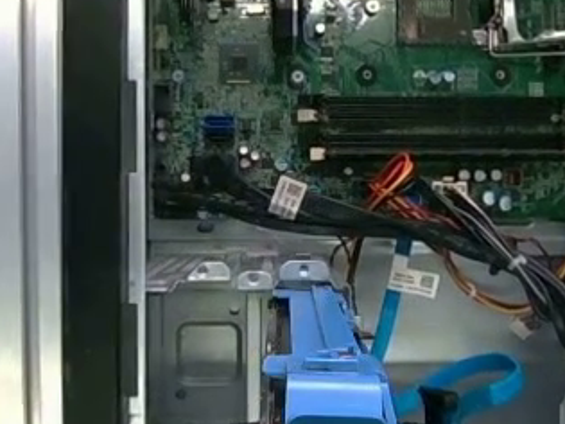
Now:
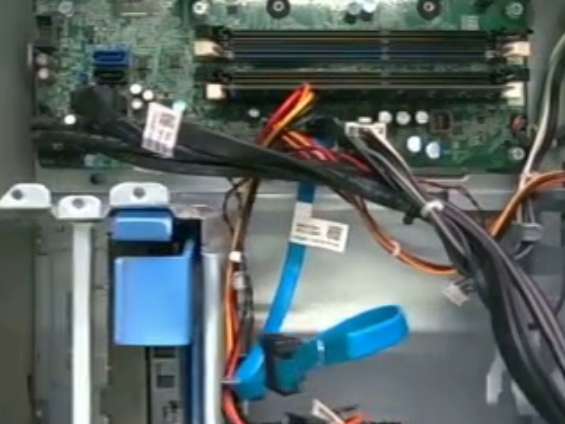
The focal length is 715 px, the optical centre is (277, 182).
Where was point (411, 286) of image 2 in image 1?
[479, 320]
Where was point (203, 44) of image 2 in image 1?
[305, 111]
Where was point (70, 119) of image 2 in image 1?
[186, 177]
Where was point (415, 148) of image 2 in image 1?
[489, 201]
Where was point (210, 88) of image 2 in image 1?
[313, 152]
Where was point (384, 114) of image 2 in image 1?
[463, 172]
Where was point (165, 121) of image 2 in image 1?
[293, 191]
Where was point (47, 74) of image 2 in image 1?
[164, 136]
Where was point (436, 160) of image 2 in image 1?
[508, 212]
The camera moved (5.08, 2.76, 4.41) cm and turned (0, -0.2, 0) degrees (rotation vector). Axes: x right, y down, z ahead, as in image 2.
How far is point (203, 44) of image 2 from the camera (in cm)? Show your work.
Match in image 1: (305, 111)
Lens distortion: small
Without the rotation = (305, 111) rotated by (0, 0.2, 0) degrees = (308, 111)
Shift in x = 308 − 203 = 105 px
Pixels from centre = 308 − 277 = 31 px
Depth = (focal length × move right − pixels from centre × move ahead) / shift = (715 × 5.08 − 31 × 4.41) / 105 = (3632.2 − 136.71) / 105 = 3495.49 / 105 = 33.3 cm
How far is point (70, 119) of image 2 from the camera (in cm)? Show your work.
Match in image 1: (186, 177)
Lens distortion: small
Without the rotation = (186, 177) rotated by (0, 0.2, 0) degrees = (189, 177)
Shift in x = 189 − 70 = 119 px
Pixels from centre = 189 − 277 = -88 px
Depth = (focal length × move right − pixels from centre × move ahead) / shift = (715 × 5.08 − (-88) × 4.41) / 119 = (3632.2 − (-388.08)) / 119 = 4020.28 / 119 = 33.8 cm
